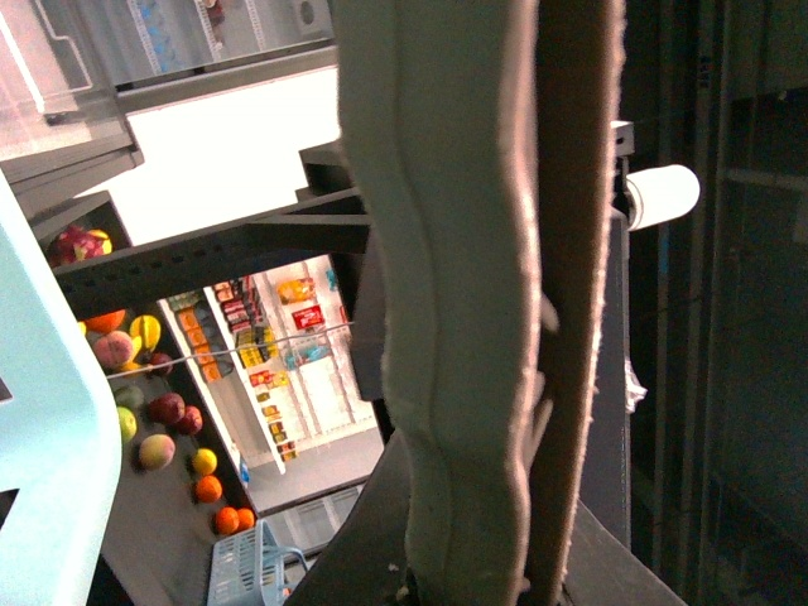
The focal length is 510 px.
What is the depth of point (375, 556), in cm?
6.8
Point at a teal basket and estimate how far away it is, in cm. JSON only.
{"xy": [248, 577], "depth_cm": 130.9}
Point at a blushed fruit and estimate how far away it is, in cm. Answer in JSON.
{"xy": [158, 448], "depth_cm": 114.4}
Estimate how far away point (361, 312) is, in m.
0.248
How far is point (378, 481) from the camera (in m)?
0.079
